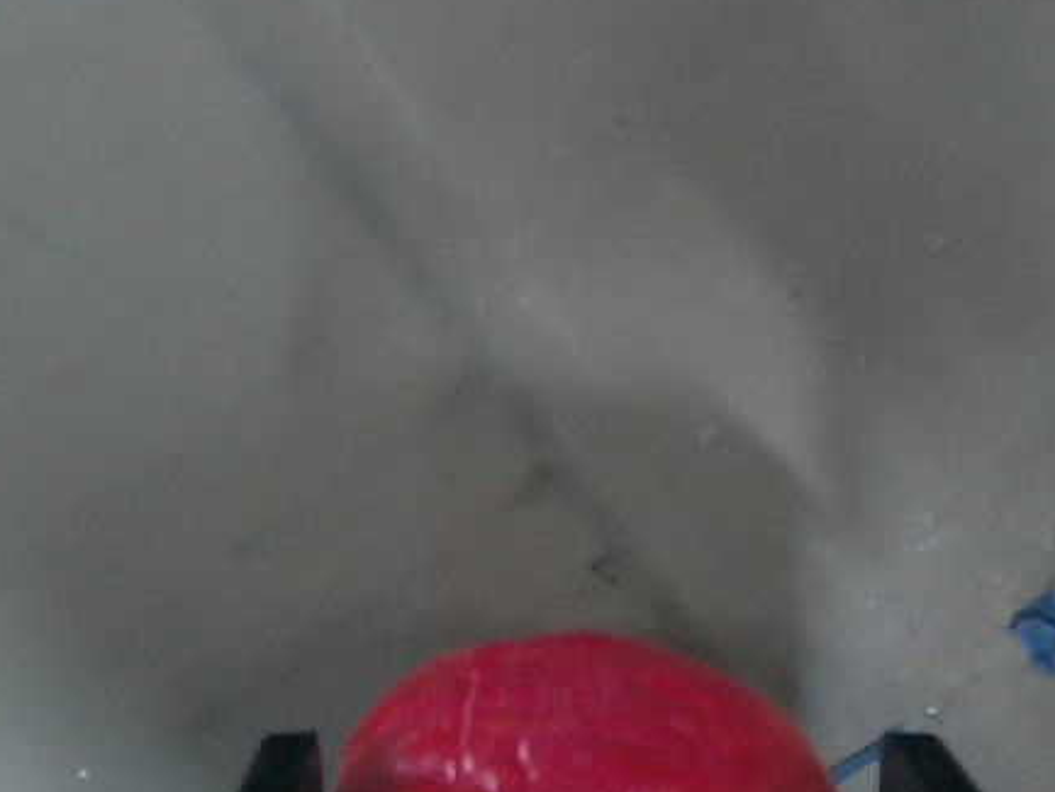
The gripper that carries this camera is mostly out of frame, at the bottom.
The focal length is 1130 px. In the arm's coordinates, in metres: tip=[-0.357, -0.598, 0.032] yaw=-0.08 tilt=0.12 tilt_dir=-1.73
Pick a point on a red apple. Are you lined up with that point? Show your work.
Red apple: pixel (581, 783)
Where the gripper would land: (607, 765)
Error right in the picture: about -0.004 m
Error up in the picture: about 0.004 m
Picture right, in the arm's axes = (cos(yaw), sin(yaw)) = (cos(-0.08), sin(-0.08)) = (0.997, -0.080)
Picture up, in the arm's axes = (-sin(yaw), cos(yaw)) = (0.080, 0.997)
Move = error right * picture right + error up * picture up = -0.004 * (0.997, -0.080) + 0.004 * (0.080, 0.997) = (-0.004, 0.004) m
New position = tip + move = (-0.357, -0.598) + (-0.004, 0.004) = (-0.361, -0.594) m
Length of the move = sqrt((-0.004)^2 + 0.004^2) = 0.006 m
Lined up (within 0.02 m)? 0.006 < 0.02, so yes
